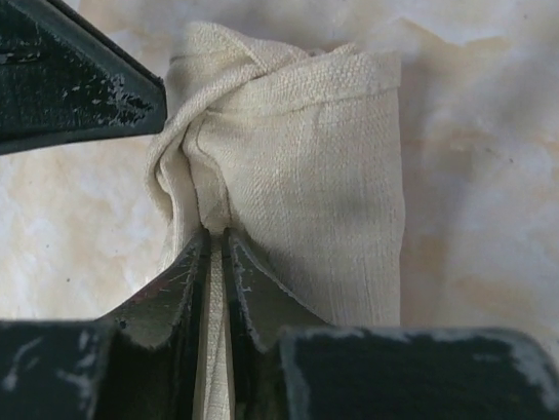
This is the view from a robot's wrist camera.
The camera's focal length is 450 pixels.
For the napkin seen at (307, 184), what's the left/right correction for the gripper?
right by 0.025 meters

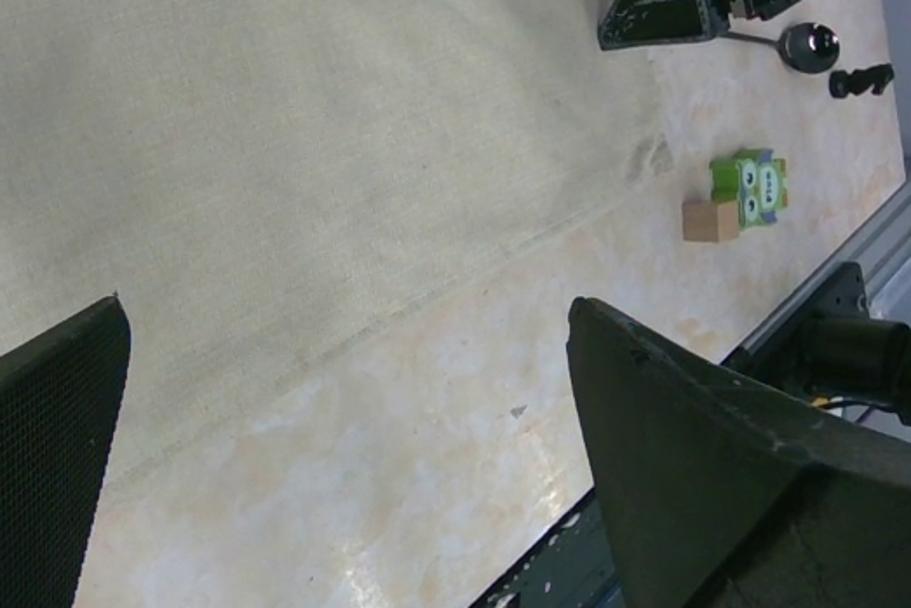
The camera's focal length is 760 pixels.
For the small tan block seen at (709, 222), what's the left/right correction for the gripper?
right by 0.234 meters

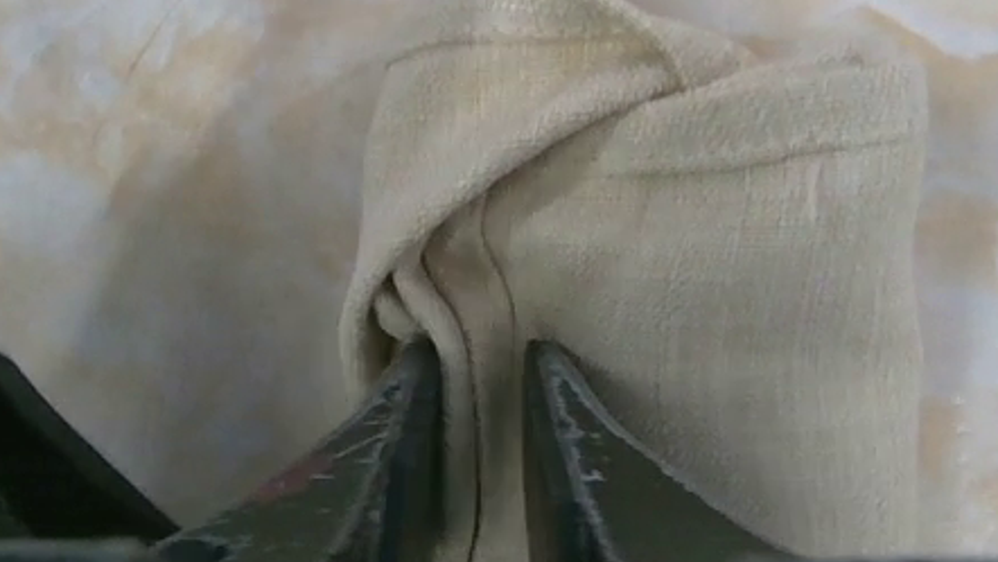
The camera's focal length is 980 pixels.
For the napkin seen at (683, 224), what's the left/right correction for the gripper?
right by 0.030 meters

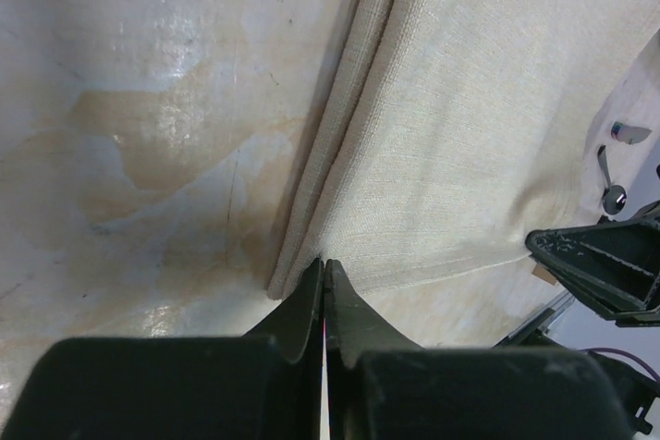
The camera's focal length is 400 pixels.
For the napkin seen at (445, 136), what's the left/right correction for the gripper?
right by 0.052 meters

